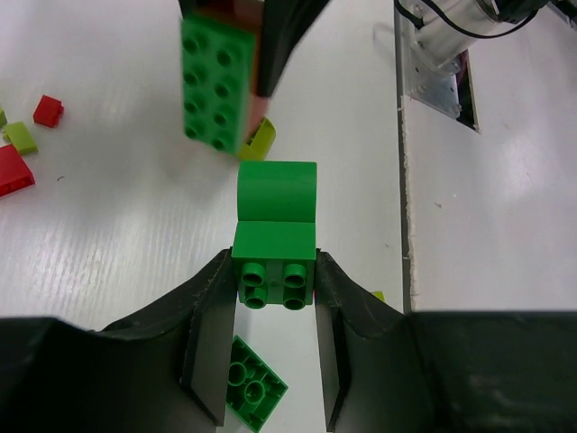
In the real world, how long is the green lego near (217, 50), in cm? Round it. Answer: 6 centimetres
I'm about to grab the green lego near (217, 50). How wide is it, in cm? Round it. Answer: 3 centimetres
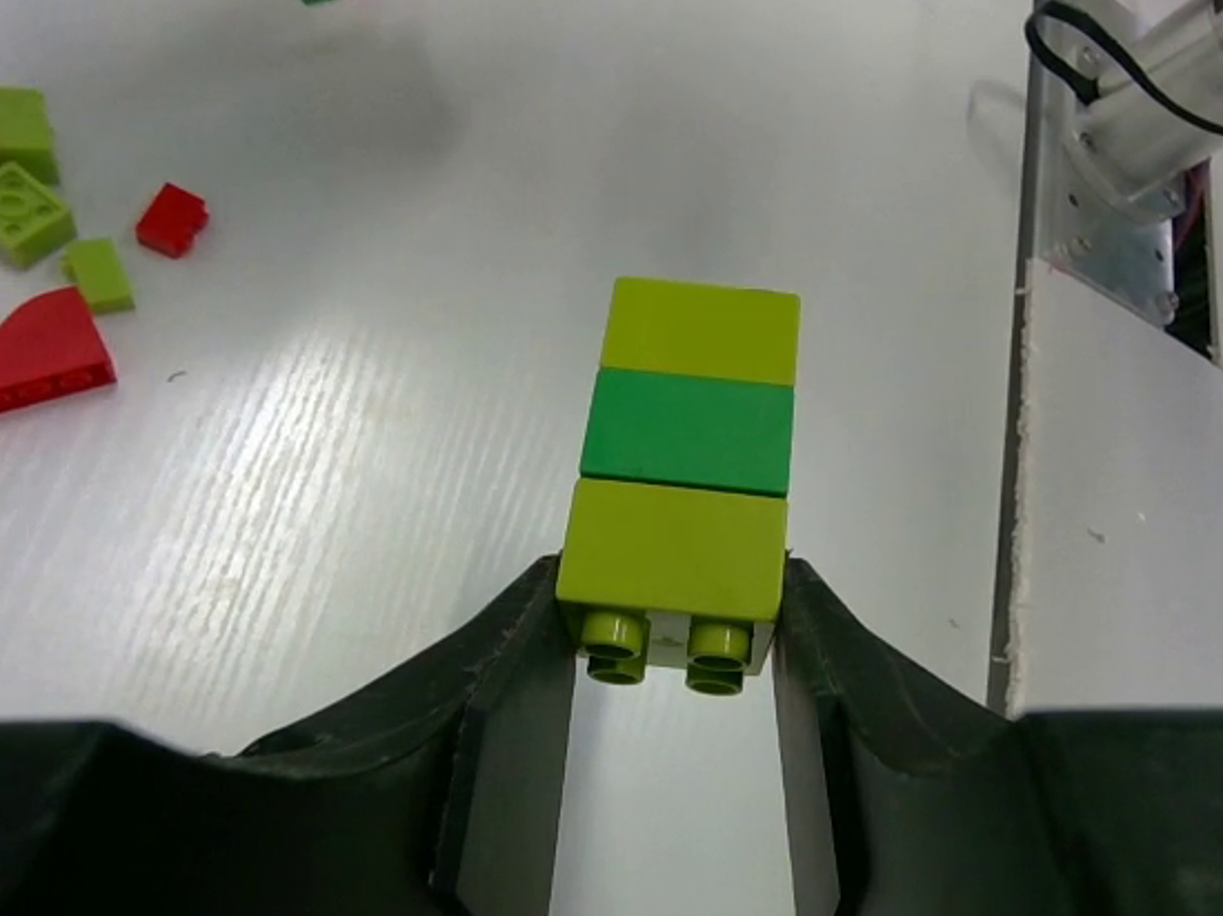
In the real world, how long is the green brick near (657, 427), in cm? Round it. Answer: 3 centimetres
